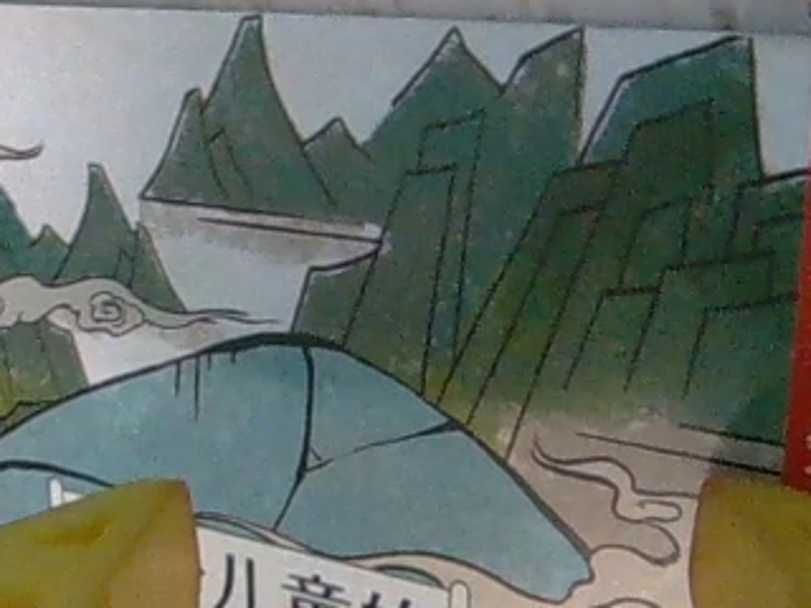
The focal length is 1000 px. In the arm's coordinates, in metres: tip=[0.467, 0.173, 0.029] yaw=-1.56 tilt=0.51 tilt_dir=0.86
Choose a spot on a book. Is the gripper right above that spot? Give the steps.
Book: at (444, 292)
Going straight down, the gripper lands at: (488, 477)
Offset right in the image ≈ -0.005 m
Offset up in the image ≈ 0.020 m
Image right, in the arm's axes = (cos(yaw), sin(yaw)) = (cos(-1.56), sin(-1.56)) = (0.011, -1.000)
Image up, in the arm's axes = (-sin(yaw), cos(yaw)) = (1.000, 0.011)
Move = offset right × image right + offset up × image up = -0.005 × (0.011, -1.000) + 0.020 × (1.000, 0.011) = (0.020, 0.005) m
Goal = tip + move = (0.467, 0.173) + (0.020, 0.005) = (0.487, 0.178) m
Distance to move = √(0.020² + 0.005²) = 0.021 m
Lined up (within 0.02 m)? 0.021 ≥ 0.02, so no
